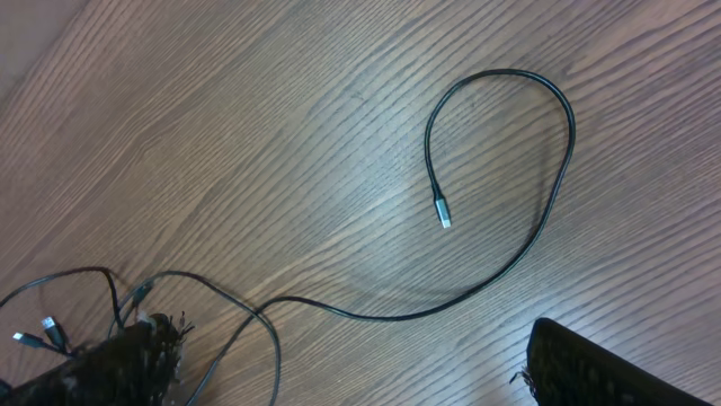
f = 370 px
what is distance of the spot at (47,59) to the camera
Around 0.435 m
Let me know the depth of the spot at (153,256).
Around 0.443 m
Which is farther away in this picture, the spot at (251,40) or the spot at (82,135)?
The spot at (82,135)
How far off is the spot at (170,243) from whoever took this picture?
Around 0.435 m
